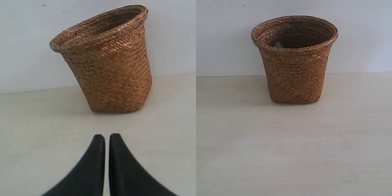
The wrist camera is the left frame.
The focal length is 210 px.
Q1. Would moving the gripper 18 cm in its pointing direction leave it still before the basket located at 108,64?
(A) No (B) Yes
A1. B

